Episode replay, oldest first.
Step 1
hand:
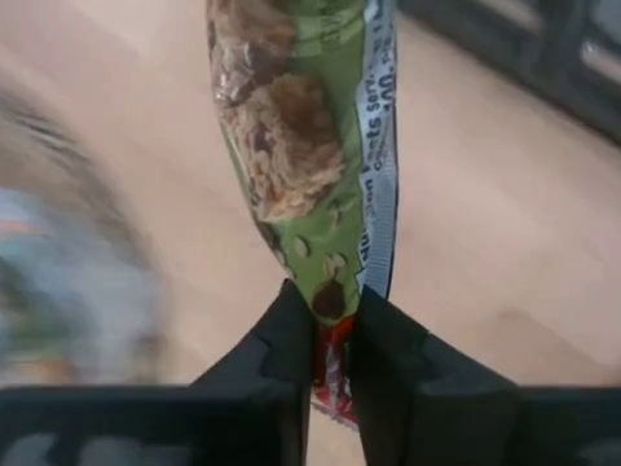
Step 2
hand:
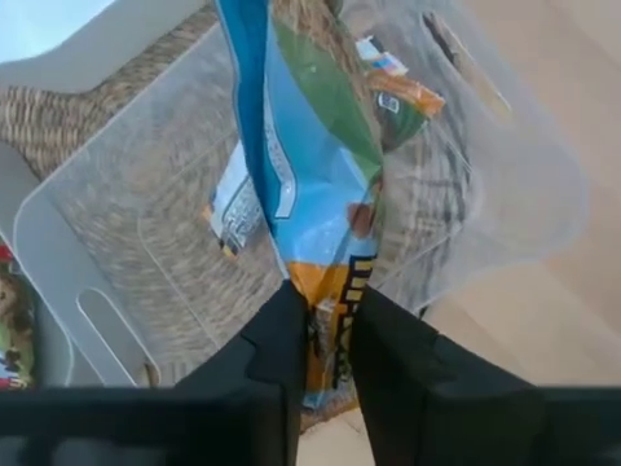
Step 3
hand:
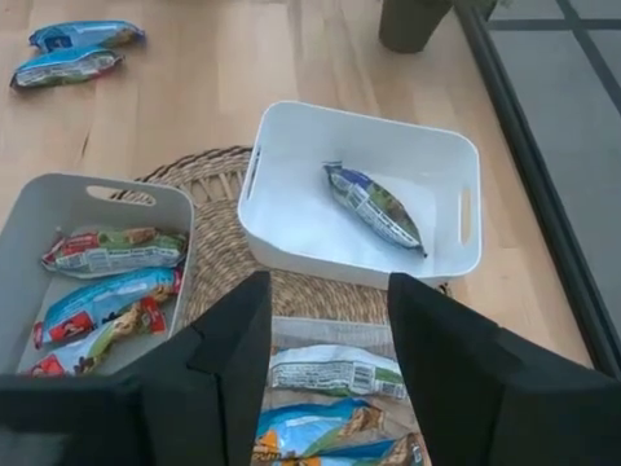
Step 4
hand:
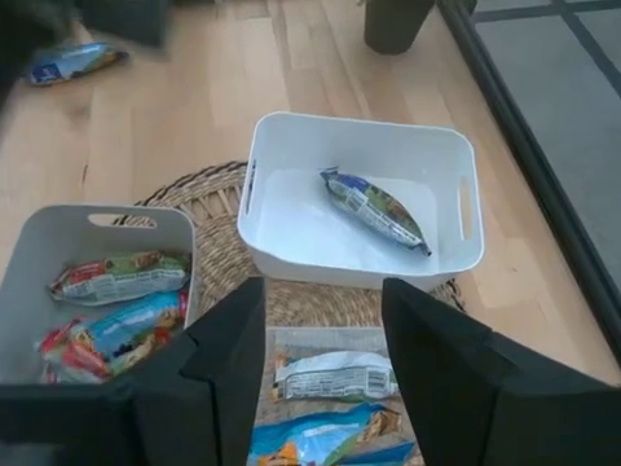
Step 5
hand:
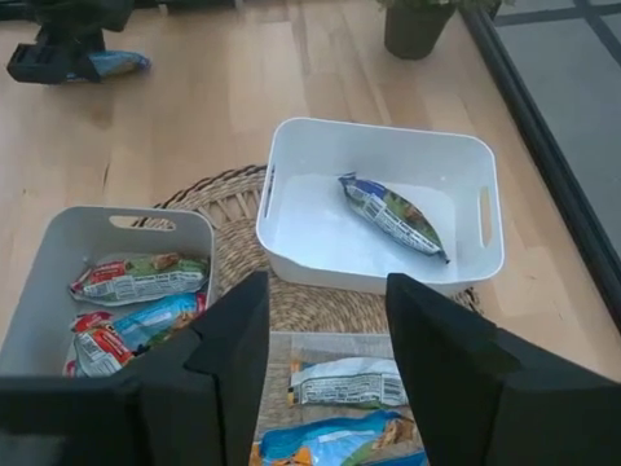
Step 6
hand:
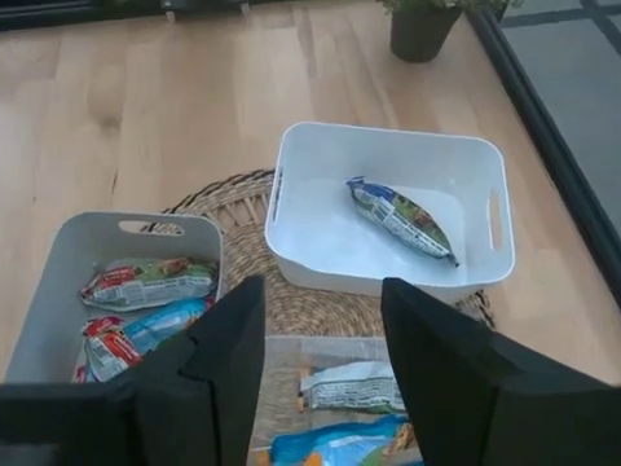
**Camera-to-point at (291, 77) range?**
Approximately 54.4 cm.

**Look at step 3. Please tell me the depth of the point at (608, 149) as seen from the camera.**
Approximately 186.2 cm.

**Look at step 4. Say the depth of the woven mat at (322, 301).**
Approximately 39.8 cm.

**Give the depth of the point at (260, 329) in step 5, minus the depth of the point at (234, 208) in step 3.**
-33.3 cm.

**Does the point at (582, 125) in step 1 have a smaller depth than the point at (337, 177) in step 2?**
Nope.

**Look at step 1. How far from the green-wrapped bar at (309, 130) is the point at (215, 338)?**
Approximately 22.2 cm.

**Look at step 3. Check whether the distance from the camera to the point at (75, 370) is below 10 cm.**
Nope.

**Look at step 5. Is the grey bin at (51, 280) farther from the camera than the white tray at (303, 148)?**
Nope.

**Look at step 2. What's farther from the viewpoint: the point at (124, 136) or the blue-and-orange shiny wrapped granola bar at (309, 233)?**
The point at (124, 136).

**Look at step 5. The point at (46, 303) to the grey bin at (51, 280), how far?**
Approximately 1.9 cm.

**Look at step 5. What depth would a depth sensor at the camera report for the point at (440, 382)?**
Approximately 7.9 cm.

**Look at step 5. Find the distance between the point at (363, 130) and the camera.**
Approximately 39.5 cm.

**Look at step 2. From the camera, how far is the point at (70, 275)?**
Approximately 24.6 cm.

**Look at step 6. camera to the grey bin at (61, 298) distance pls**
Approximately 33.8 cm.

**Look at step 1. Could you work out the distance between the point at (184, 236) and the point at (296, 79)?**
Approximately 21.6 cm.

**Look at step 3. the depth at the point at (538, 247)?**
Approximately 45.9 cm.

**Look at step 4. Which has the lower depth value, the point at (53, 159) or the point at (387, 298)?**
The point at (387, 298).

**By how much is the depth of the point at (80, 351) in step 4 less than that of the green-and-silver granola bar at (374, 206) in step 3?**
9.9 cm.

